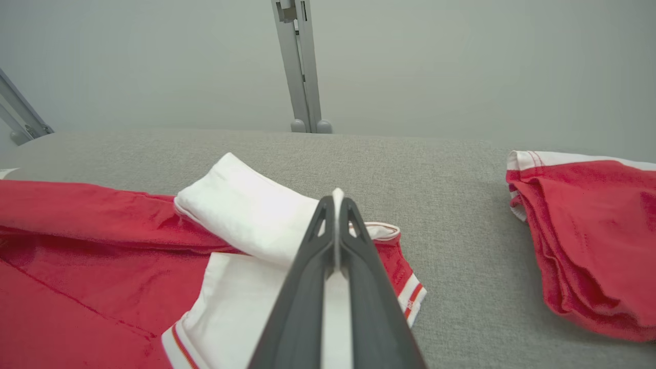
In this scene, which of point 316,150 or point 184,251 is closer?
point 184,251

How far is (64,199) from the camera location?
0.192 metres

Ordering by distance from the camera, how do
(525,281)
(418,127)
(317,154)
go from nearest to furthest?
(525,281) → (317,154) → (418,127)

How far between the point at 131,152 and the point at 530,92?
75.5cm

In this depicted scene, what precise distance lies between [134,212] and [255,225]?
0.122m

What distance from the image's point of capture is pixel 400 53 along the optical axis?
0.529m

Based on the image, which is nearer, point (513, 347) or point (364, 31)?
point (513, 347)

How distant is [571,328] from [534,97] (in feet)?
1.794

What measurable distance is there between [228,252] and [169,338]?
6.2cm

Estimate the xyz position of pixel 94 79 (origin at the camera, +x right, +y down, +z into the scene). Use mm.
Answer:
(-681, -307, 709)

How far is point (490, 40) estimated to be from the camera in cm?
48.2

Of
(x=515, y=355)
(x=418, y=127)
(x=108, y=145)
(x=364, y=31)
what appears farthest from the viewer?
(x=418, y=127)

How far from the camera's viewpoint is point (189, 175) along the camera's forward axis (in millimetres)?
306

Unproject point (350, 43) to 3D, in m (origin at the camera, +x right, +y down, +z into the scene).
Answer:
(0.050, -0.301, 0.536)

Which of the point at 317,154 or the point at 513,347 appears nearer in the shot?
the point at 513,347

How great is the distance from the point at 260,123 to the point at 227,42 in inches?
8.30

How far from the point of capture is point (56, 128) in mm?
865

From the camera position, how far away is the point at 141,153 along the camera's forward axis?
0.364 meters

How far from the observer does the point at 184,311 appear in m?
0.175

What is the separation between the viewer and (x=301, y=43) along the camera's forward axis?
0.557 meters

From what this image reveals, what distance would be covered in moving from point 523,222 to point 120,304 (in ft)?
1.103

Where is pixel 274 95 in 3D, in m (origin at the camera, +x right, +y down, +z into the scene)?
(-0.134, -0.229, 0.647)

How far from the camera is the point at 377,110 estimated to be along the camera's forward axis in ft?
2.040
